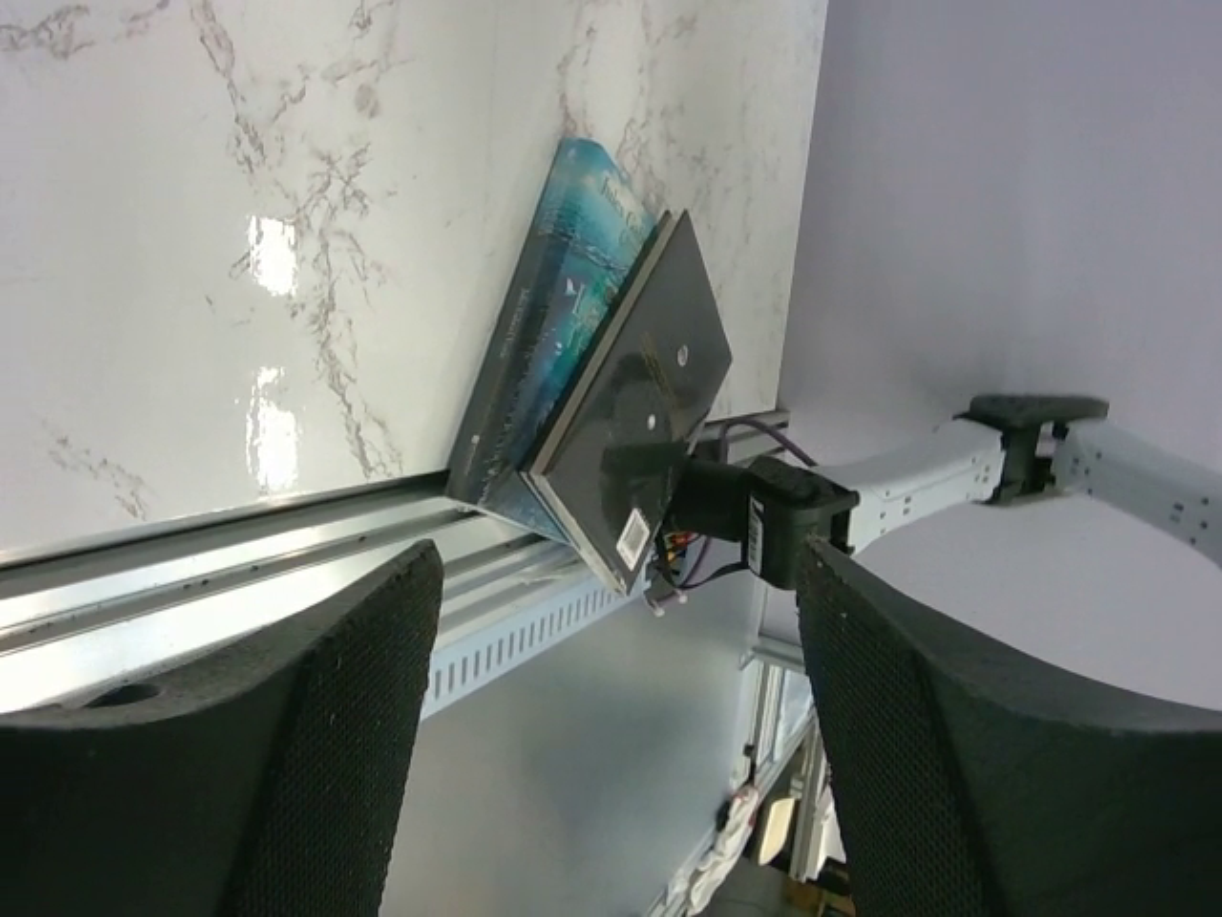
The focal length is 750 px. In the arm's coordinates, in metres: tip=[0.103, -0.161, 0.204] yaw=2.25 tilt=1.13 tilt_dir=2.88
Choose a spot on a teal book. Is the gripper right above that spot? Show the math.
Teal book: pixel (592, 228)
Where the gripper would land: (95, 425)
Error right in the picture ≈ 0.262 m
Error up in the picture ≈ 0.058 m
Picture right, in the arm's axes = (cos(yaw), sin(yaw)) = (cos(2.25), sin(2.25)) = (-0.628, 0.778)
Picture up, in the arm's axes = (-sin(yaw), cos(yaw)) = (-0.778, -0.628)
Move = error right × picture right + error up × picture up = 0.262 × (-0.628, 0.778) + 0.058 × (-0.778, -0.628) = (-0.210, 0.167) m
New position = tip + move = (0.103, -0.161) + (-0.210, 0.167) = (-0.107, 0.006) m
Length of the move = √((-0.210)² + 0.167²) = 0.268 m
Lined up (within 0.02 m)? 0.268 ≥ 0.02, so no
